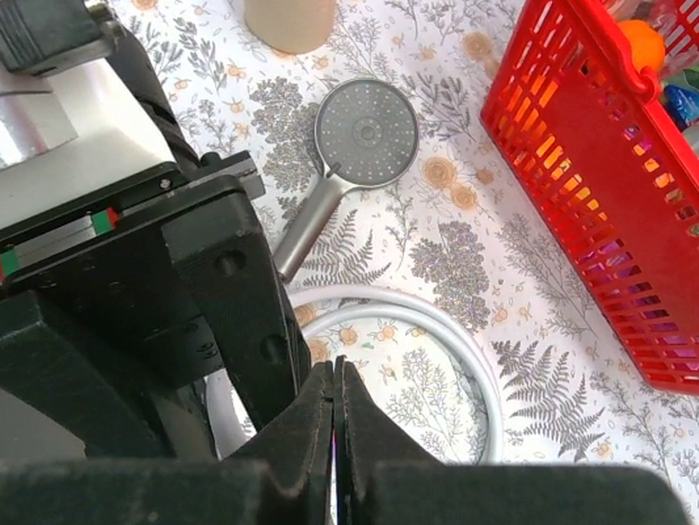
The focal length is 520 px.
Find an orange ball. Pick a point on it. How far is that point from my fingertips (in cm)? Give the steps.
Where the fingertips would meet: at (335, 371), depth ≈ 14.9 cm
Orange ball: at (647, 42), depth ≈ 54.2 cm
Forward = object depth - fingertip depth = 54.2 - 14.9 = 39.3 cm
Right of the fingertips ≈ 32.8 cm
Down from the fingertips ≈ -29.8 cm
Distance = √(forward² + right² + down²) = √(39.3² + 32.8² + (-29.8)²) = 59.2 cm
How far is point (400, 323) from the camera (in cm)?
56.3
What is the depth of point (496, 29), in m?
0.648
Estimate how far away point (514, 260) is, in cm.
59.1
